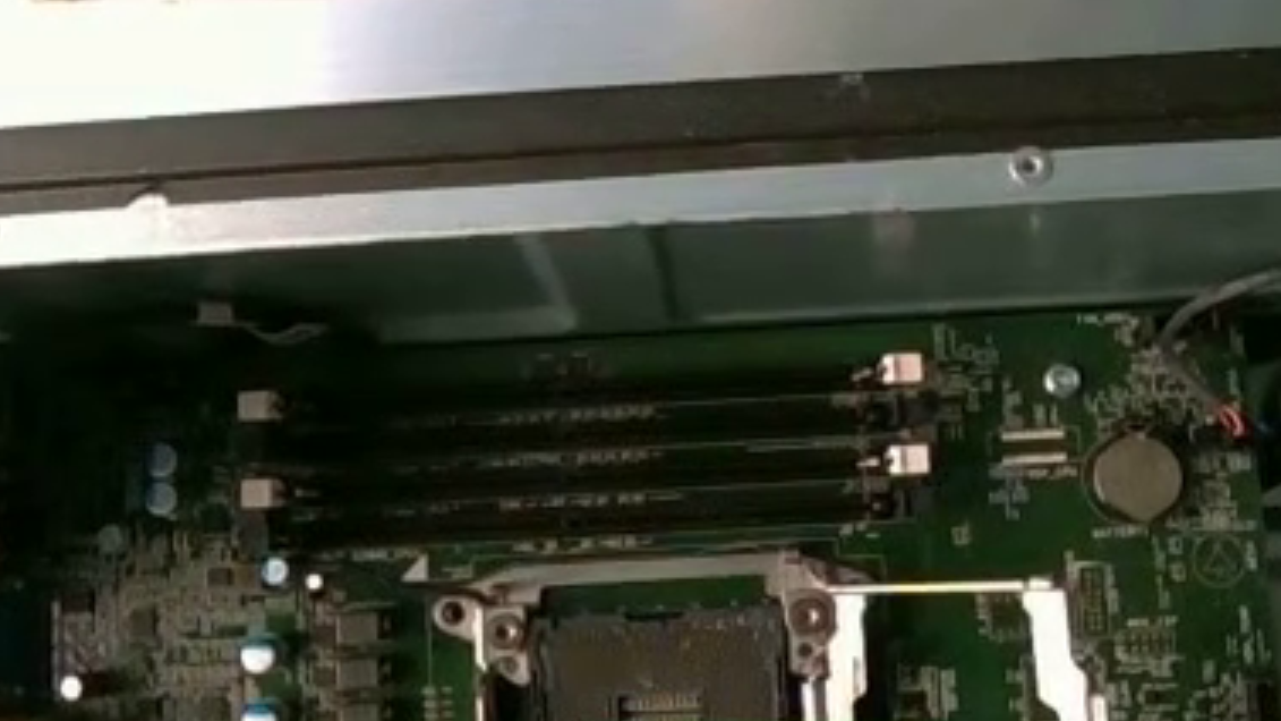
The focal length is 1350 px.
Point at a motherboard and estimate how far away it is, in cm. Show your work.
Location: (378, 576)
Edge pixels: (51, 704), (1275, 700)
Apparent size = √((1275 - 51)² + (704 - 700)²) = 1224 px
Actual size ≈ 28.6 cm
Depth = focal length × actual size / apparent size = 1350 × 28.6 / 1224 = 31.5 cm
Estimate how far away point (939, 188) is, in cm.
17.4
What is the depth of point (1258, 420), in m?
0.33
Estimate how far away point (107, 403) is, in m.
0.32
